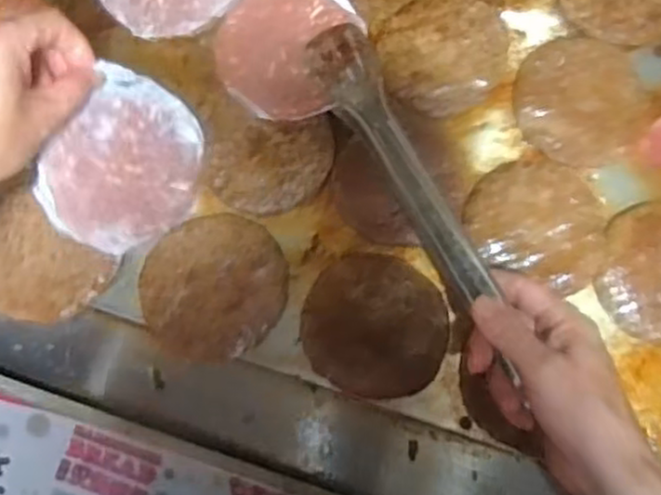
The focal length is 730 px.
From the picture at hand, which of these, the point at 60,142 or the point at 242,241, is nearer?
the point at 60,142

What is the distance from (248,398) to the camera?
509mm

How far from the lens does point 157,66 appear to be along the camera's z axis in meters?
0.53

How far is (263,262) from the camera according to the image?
499 mm

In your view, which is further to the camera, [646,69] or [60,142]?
[646,69]

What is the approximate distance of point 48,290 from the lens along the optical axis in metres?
0.51

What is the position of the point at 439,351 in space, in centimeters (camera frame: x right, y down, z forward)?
(7.4, 6.8, 49.8)

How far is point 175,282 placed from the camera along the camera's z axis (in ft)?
1.66

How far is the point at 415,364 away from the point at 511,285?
0.303ft

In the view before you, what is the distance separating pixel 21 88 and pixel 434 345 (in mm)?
295

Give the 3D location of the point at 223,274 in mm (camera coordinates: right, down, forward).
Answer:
(-70, 16, 501)

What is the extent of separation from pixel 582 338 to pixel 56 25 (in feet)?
1.11

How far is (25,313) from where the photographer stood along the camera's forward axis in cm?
50.7

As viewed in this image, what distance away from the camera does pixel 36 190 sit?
0.45 meters

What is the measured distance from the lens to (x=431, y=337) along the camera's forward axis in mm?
496

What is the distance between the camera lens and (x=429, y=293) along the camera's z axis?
0.49 metres

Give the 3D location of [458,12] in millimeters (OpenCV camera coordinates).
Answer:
(94, -173, 513)

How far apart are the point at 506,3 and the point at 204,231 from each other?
0.28m

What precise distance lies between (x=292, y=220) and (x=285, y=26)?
0.14 m

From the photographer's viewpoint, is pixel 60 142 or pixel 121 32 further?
pixel 121 32

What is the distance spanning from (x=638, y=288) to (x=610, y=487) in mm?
166
